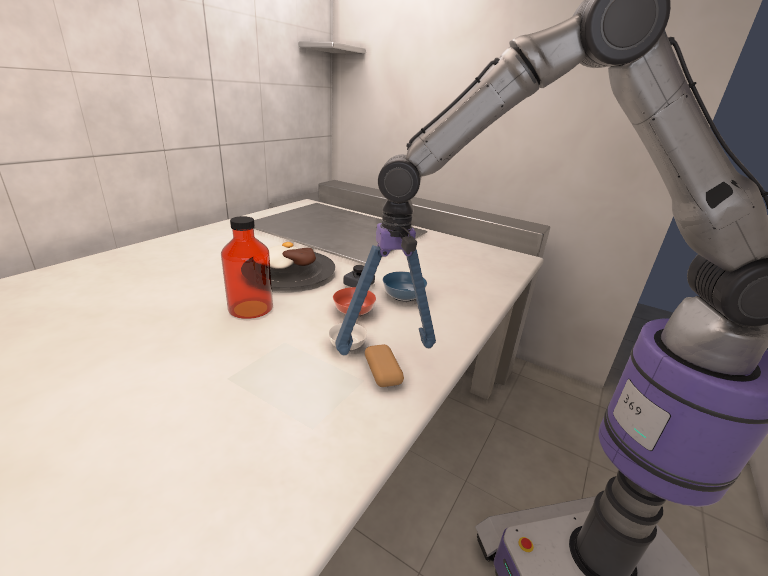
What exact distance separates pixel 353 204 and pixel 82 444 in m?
1.902

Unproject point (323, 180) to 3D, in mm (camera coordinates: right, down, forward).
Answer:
(-433, -770, 2819)

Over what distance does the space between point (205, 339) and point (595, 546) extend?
1301 mm

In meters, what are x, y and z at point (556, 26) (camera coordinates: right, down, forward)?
(0.282, -0.428, 0.643)

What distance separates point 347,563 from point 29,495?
1076 mm

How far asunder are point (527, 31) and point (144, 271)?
6.726 feet

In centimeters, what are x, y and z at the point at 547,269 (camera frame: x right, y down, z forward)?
(95.1, -10.8, 228.9)

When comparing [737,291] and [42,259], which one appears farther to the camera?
[42,259]

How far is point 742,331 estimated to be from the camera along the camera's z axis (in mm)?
781

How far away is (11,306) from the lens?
1201 millimetres

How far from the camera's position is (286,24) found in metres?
2.174

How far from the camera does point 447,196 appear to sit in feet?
8.064

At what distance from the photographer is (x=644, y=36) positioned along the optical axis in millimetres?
603

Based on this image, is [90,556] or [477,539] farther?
[477,539]

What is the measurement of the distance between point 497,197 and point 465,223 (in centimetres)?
35.5

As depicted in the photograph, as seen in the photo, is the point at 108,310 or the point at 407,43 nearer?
the point at 108,310

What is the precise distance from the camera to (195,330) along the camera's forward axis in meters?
1.154

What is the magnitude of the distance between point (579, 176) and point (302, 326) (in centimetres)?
165.8

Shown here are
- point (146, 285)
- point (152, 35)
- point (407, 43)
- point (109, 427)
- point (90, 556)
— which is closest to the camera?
point (90, 556)

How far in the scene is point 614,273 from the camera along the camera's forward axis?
2.108 meters

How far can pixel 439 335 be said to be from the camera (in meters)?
1.218

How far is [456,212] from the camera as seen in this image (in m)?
2.133

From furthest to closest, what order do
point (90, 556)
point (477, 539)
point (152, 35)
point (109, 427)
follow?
point (152, 35), point (477, 539), point (109, 427), point (90, 556)
